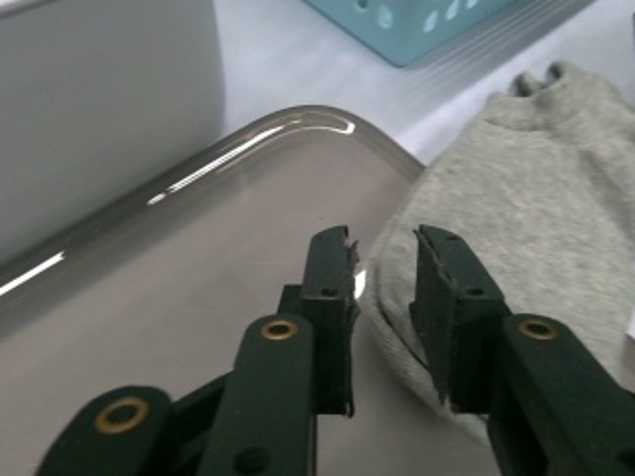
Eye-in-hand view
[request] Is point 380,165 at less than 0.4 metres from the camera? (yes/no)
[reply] Yes.
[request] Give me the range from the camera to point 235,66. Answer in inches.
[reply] 7.9 inches.
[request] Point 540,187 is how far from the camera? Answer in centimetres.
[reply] 14.6 centimetres.
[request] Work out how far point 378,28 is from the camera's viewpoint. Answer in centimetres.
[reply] 19.4 centimetres.
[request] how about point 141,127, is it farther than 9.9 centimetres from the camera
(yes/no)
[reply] Yes.
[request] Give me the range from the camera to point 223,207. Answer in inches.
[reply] 6.3 inches.
